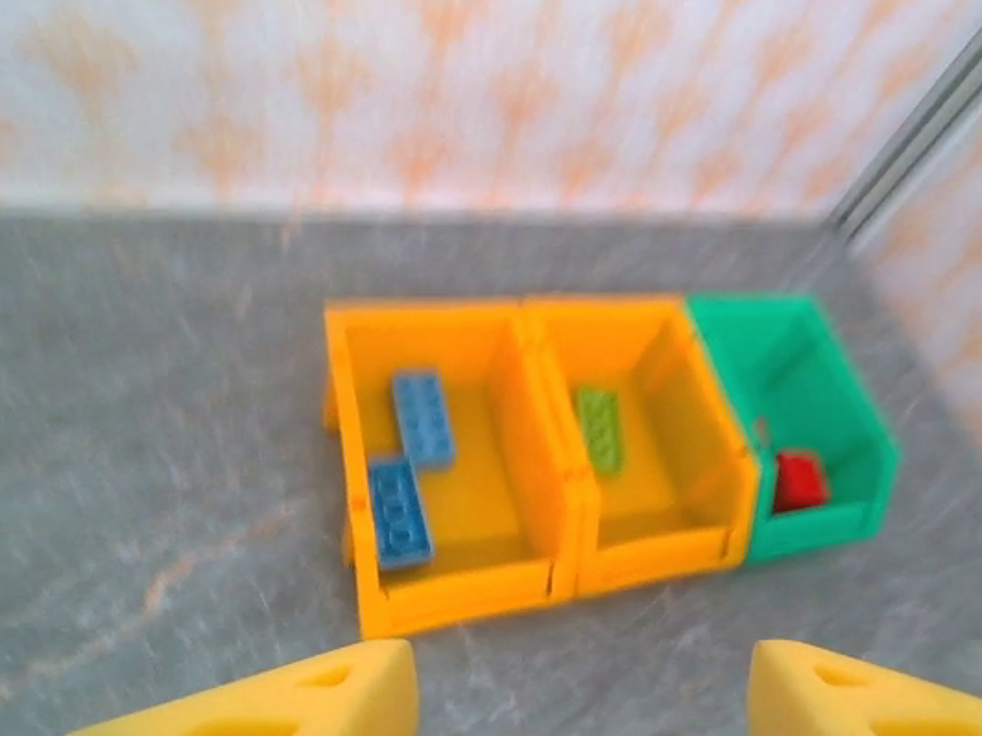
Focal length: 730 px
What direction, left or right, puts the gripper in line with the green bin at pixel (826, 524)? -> Right, as far as I can tell.
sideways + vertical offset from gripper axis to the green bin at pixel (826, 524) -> You'd move 16.7 cm right and 21.7 cm down.
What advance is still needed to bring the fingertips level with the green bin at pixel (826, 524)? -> Something like 34.4 cm.
